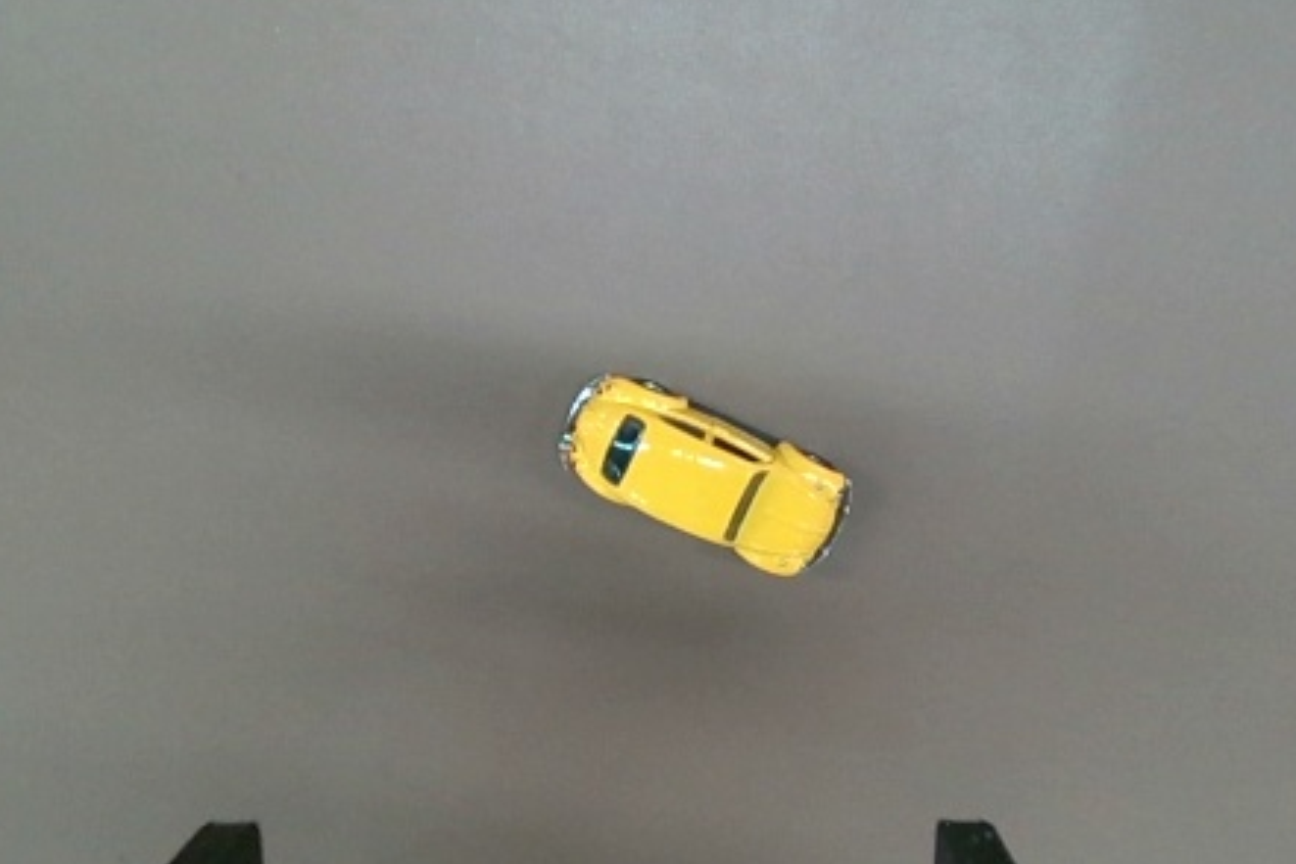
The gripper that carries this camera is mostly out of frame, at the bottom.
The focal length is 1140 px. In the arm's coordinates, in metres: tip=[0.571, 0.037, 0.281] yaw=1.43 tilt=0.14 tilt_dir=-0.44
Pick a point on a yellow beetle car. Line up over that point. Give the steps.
Yellow beetle car: at (648, 448)
Where the gripper would land: (672, 435)
Error right in the image: about -0.008 m
Error up in the image: about -0.004 m
Image right, in the arm's axes = (cos(yaw), sin(yaw)) = (cos(1.43), sin(1.43)) = (0.140, 0.990)
Image up, in the arm's axes = (-sin(yaw), cos(yaw)) = (-0.990, 0.140)
Move = error right * image right + error up * image up = -0.008 * (0.140, 0.990) + (-0.004) * (-0.990, 0.140) = (0.003, -0.008) m
New position = tip + move = (0.571, 0.037) + (0.003, -0.008) = (0.574, 0.029) m
Length of the move = sqrt(0.003^2 + (-0.008)^2) = 0.009 m
Lined up already (within 0.02 m)? 0.009 < 0.02, so yes
